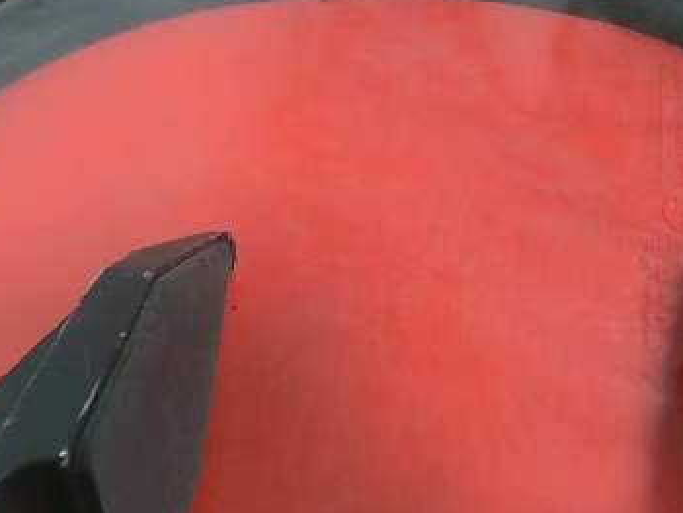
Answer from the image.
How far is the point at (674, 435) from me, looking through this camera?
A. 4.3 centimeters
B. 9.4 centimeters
B. 9.4 centimeters
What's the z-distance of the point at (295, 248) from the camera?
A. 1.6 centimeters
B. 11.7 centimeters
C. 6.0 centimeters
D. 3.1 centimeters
B. 11.7 centimeters
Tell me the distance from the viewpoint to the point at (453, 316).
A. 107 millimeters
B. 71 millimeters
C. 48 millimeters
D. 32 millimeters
A. 107 millimeters
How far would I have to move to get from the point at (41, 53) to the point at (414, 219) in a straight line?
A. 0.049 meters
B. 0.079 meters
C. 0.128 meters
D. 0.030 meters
B. 0.079 meters
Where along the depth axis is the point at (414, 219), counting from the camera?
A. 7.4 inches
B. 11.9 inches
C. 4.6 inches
C. 4.6 inches
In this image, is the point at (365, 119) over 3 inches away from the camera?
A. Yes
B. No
A. Yes
